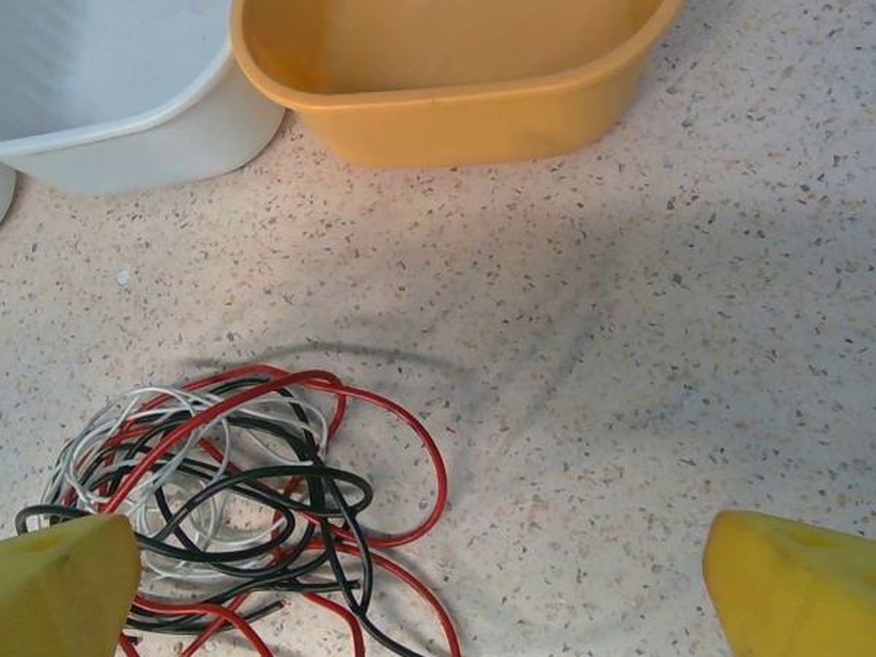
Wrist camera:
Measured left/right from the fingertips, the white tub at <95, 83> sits 18.0 cm to the left.
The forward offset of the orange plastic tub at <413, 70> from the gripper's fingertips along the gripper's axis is 22.6 cm.
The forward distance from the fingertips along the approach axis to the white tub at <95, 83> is 27.8 cm.
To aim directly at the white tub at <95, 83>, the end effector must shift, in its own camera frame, up.
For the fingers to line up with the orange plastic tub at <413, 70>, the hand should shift 0.1 cm to the left.
